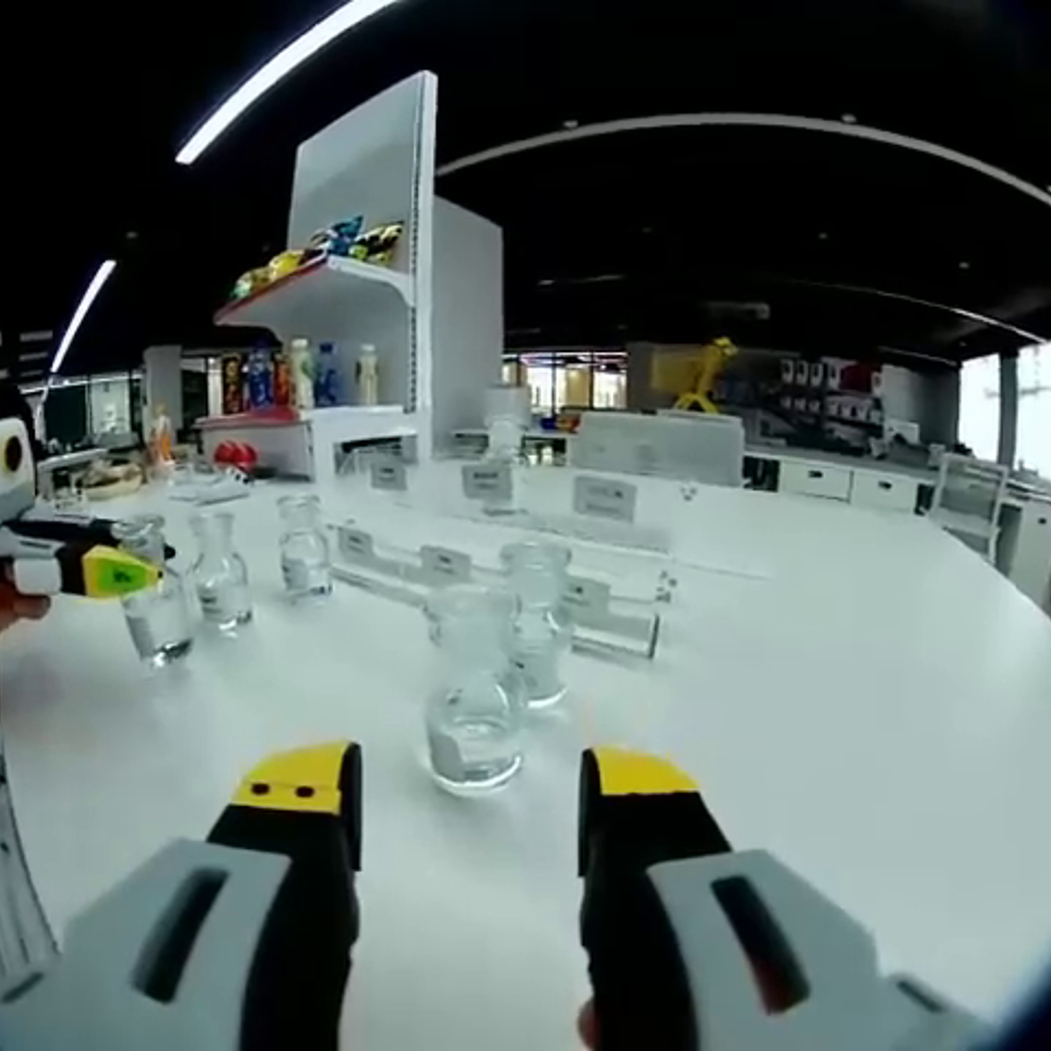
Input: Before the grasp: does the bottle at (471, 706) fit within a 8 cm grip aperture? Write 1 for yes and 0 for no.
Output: 1
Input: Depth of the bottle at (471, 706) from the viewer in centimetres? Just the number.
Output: 17.4
